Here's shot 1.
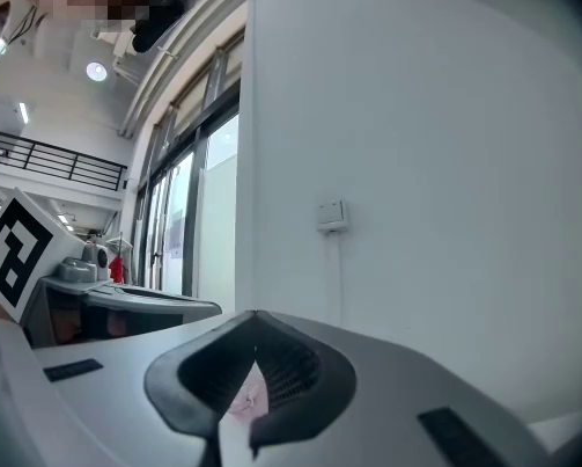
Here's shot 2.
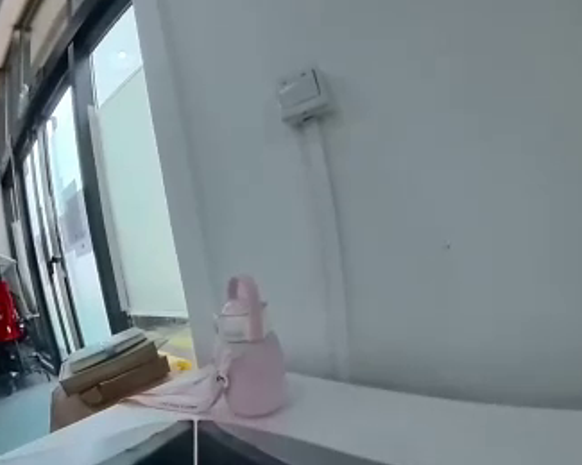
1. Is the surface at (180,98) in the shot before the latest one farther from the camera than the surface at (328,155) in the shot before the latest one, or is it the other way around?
I think the surface at (180,98) in the shot before the latest one.
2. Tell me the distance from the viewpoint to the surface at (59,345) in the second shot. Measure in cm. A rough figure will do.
Roughly 178 cm from the viewpoint.
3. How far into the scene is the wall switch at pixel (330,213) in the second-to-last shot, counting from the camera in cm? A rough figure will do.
47 cm, roughly.
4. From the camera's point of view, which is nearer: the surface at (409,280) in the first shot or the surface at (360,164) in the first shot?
The surface at (409,280) in the first shot is nearer.
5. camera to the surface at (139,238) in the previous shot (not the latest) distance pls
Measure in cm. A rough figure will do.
221 cm, roughly.
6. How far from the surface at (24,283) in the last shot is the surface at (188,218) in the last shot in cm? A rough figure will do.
Roughly 276 cm in a straight line.
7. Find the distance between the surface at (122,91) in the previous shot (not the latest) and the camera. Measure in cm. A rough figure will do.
Depth: 224 cm.
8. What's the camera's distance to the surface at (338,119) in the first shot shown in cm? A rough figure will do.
About 51 cm.
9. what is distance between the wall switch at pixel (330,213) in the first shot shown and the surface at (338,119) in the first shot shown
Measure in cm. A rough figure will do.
Somewhere around 32 cm.
